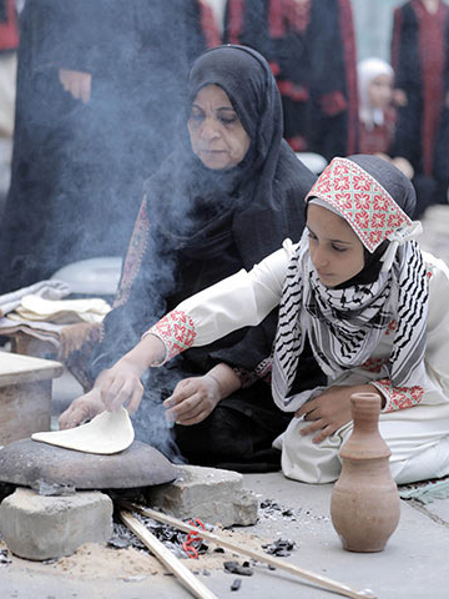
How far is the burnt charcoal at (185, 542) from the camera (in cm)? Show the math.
Opposite edges: (115, 520), (205, 552)
Actual size ~ 22.0 cm
Size in pixels = sqrt((205 - 115)**2 + (552 - 520)**2) = 96 px
Focal length ~ 1210 px
Distance = focal length * actual size / size in pixels = 1210 * 22.0 / 96 = 277.3 cm
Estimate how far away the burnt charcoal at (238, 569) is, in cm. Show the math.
Opposite edges: (224, 567), (252, 570)
Actual size ~ 6.4 cm
Size in pixels = sqrt((252 - 224)**2 + (570 - 567)**2) = 28 px
Distance = focal length * actual size / size in pixels = 1210 * 6.4 / 28 = 276.6 cm
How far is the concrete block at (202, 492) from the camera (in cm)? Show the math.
Opposite edges: (147, 492), (258, 514)
Actual size ~ 27.2 cm
Size in pixels = sqrt((258 - 147)**2 + (514 - 492)**2) = 113 px
Distance = focal length * actual size / size in pixels = 1210 * 27.2 / 113 = 291.3 cm
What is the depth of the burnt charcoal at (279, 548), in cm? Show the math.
Opposite edges: (264, 545), (294, 550)
Actual size ~ 7.1 cm
Size in pixels = sqrt((294 - 264)**2 + (550 - 545)**2) = 30 px
Distance = focal length * actual size / size in pixels = 1210 * 7.1 / 30 = 286.4 cm
